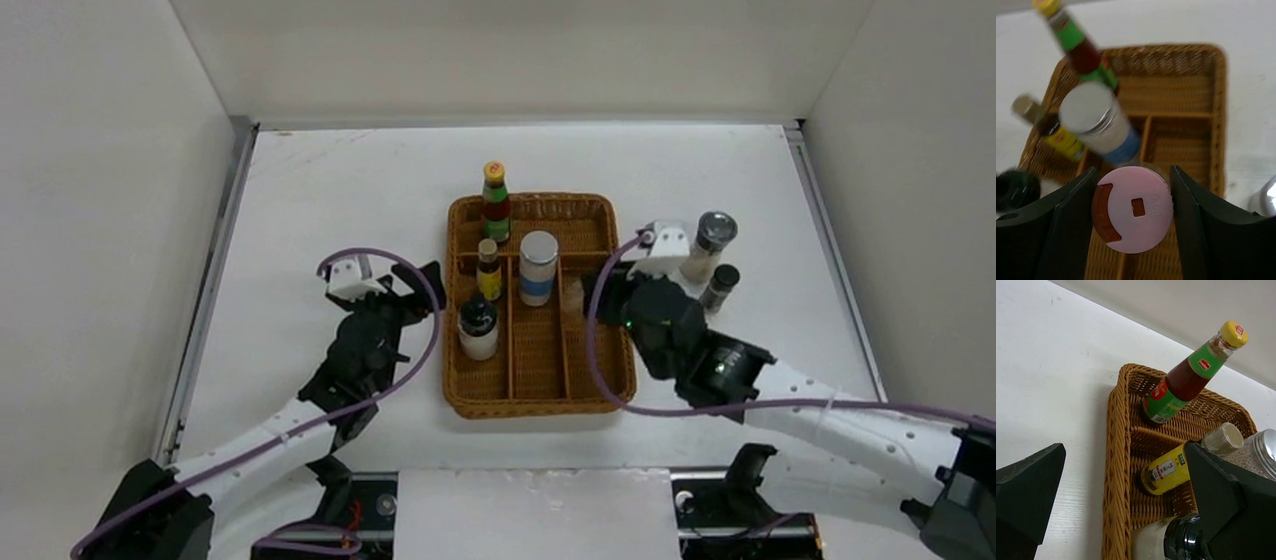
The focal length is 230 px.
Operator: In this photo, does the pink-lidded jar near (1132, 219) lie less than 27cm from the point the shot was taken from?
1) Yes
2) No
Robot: 1) Yes
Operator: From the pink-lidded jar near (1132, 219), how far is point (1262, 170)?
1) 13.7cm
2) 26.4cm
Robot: 2) 26.4cm
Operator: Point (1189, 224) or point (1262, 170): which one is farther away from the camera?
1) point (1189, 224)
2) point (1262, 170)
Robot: 2) point (1262, 170)
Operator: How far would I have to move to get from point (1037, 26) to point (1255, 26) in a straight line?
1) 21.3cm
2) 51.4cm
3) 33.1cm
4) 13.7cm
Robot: 2) 51.4cm
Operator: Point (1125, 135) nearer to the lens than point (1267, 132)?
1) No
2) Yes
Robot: 2) Yes
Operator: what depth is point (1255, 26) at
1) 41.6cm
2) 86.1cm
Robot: 1) 41.6cm
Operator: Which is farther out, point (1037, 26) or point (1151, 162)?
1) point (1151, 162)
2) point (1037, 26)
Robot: 2) point (1037, 26)
